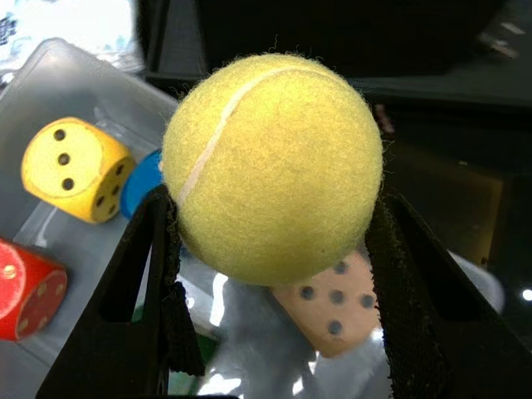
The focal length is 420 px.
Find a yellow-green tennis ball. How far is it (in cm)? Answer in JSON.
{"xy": [271, 169], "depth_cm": 9.0}
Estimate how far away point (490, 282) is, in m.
0.198
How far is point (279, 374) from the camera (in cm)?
25.2
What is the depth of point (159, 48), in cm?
30.1
